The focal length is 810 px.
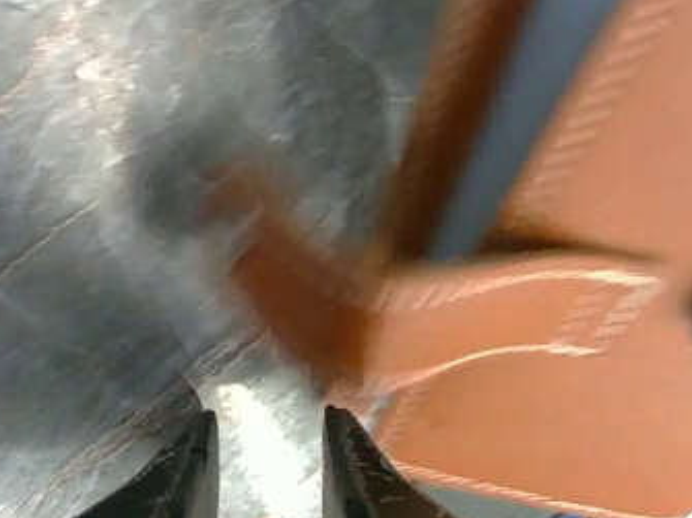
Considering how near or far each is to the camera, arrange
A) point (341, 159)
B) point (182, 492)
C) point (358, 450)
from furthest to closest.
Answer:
1. point (341, 159)
2. point (358, 450)
3. point (182, 492)

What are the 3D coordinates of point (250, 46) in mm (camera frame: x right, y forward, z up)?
(-14, 123, 32)

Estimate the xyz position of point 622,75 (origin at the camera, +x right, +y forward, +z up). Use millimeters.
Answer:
(33, 103, 22)

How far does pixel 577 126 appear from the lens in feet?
0.352

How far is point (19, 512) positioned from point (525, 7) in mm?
111

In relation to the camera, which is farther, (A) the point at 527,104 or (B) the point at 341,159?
(B) the point at 341,159

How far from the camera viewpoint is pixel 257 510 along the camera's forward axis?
0.546ft

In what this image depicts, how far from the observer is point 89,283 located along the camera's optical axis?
4.82 inches

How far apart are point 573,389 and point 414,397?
0.027 metres

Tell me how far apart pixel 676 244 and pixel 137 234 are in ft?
0.259

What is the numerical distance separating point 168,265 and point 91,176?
0.021 m

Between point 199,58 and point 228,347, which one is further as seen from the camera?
point 228,347

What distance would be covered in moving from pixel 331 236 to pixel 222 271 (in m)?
0.023

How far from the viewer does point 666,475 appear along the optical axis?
0.154 metres

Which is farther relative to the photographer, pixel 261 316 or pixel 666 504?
pixel 666 504

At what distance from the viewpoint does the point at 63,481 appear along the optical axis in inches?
5.27

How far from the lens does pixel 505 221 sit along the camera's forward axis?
0.116m

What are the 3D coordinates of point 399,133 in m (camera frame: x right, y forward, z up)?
(0.009, 0.148, 0.022)

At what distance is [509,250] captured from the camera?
0.119 m

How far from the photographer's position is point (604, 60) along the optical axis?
102mm

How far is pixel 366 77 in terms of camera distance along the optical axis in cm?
13.9

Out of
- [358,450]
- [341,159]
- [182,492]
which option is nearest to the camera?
[182,492]
